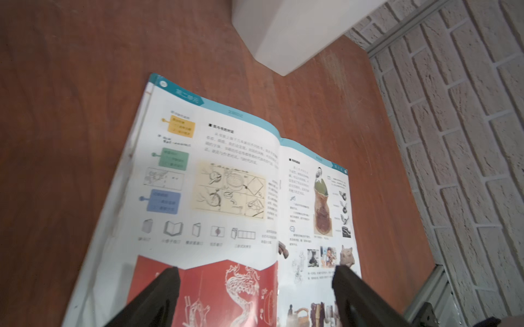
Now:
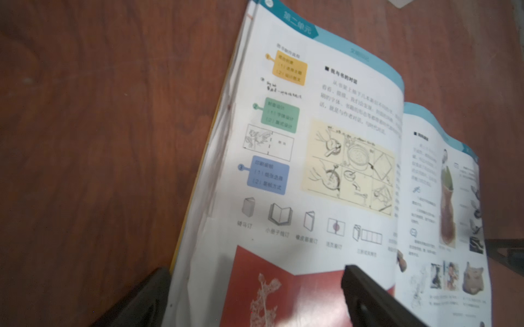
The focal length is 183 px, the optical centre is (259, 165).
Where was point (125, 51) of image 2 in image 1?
[70, 121]
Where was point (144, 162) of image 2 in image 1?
[84, 193]
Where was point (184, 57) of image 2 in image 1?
[116, 121]
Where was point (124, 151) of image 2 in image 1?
[69, 187]
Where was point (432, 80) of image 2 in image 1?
[312, 121]
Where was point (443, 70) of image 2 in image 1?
[320, 113]
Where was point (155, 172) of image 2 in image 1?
[93, 200]
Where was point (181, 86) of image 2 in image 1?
[114, 140]
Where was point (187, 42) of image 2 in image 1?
[119, 111]
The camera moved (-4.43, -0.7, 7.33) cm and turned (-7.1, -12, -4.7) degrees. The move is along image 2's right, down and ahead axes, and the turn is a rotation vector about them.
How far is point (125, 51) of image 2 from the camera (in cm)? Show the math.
Same point in image 1: (70, 121)
Lens distortion: small, but non-square pixels can throw off triangulation
Depth ≈ 10.2 cm
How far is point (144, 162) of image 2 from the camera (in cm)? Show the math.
Same point in image 1: (84, 193)
Lens distortion: small
With the camera's turn undone = (84, 193) rotated by (7.1, 12, 4.7) degrees = (146, 157)
Shift in y = 157 - 162 = -5 px, too small to triangulate
Depth ≈ 9.9 cm
